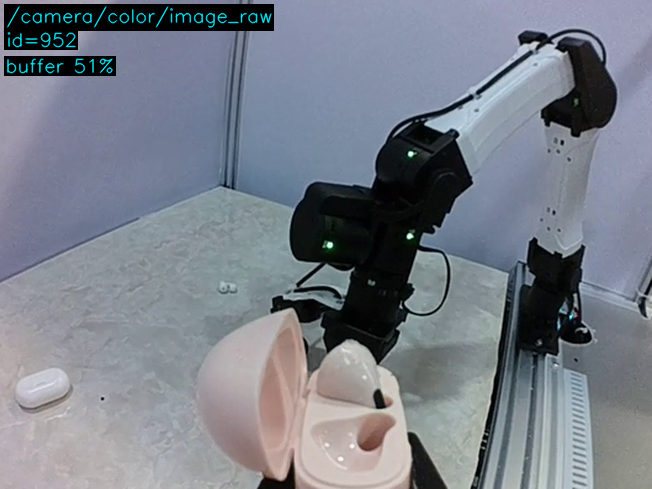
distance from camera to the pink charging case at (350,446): 7.3 centimetres.
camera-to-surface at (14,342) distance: 43.1 centimetres.
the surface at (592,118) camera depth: 39.8 centimetres.
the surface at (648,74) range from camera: 57.9 centimetres.
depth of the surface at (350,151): 90.8 centimetres.
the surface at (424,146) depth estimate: 35.7 centimetres.
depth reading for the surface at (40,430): 33.4 centimetres.
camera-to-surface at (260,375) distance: 7.0 centimetres.
